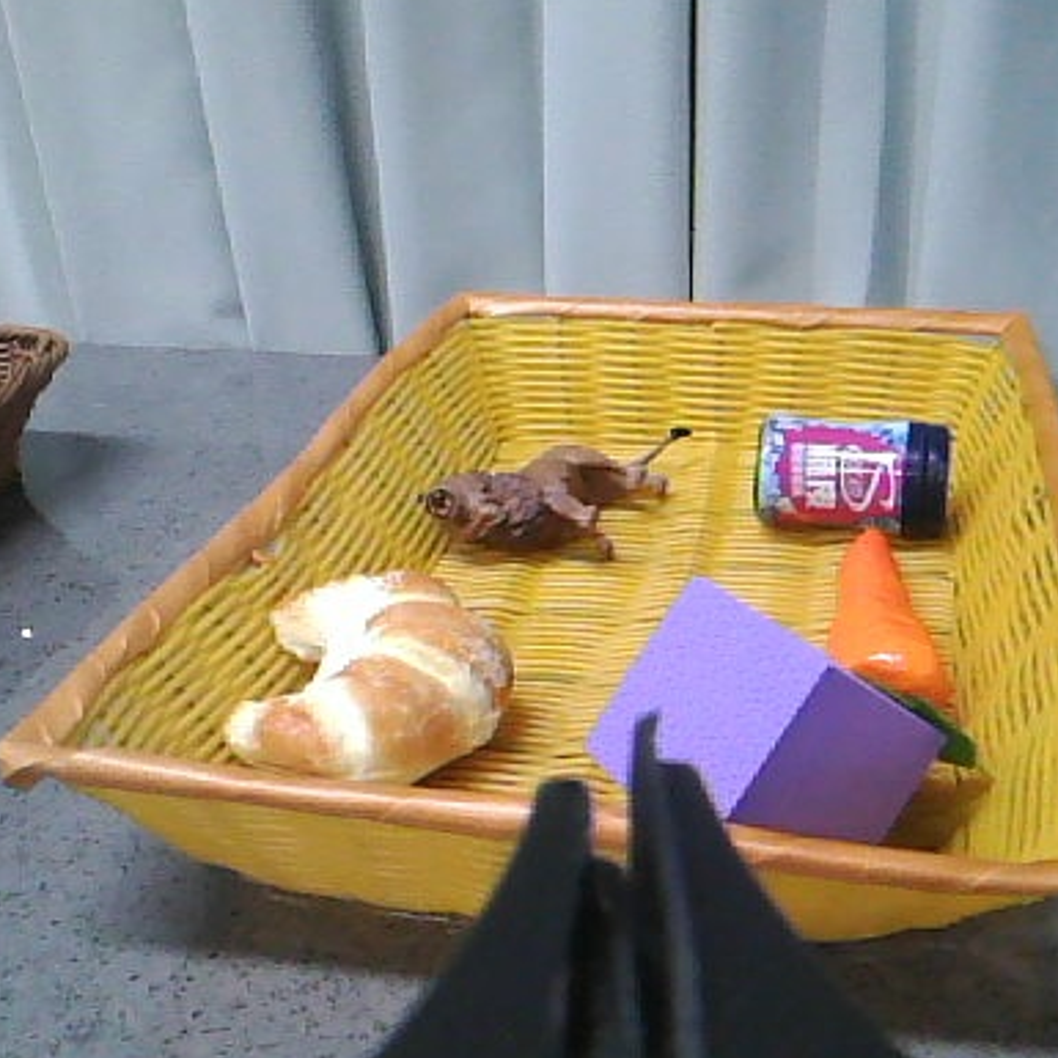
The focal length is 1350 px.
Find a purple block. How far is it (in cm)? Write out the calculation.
Location: (770, 713)
Edges: (634, 660), (894, 826)
Size in the image = √((894 − 634)² + (826 − 660)²) = 308 px
Physical size ≈ 8.3 cm
Depth = focal length × physical size / size in the image = 1350 × 8.3 / 308 = 36.4 cm
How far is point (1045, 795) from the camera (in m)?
0.36
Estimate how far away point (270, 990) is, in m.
0.37
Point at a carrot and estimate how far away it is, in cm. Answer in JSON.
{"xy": [886, 616], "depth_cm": 44.7}
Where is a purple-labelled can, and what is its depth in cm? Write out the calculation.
Location: (853, 468)
Edges: (757, 469), (949, 481)
Size in the image = √((949 − 757)² + (481 − 469)²) = 192 px
Physical size ≈ 7.7 cm
Depth = focal length × physical size / size in the image = 1350 × 7.7 / 192 = 54.1 cm
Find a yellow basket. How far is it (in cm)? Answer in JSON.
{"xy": [446, 853], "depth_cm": 34.2}
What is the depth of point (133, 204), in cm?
82.1
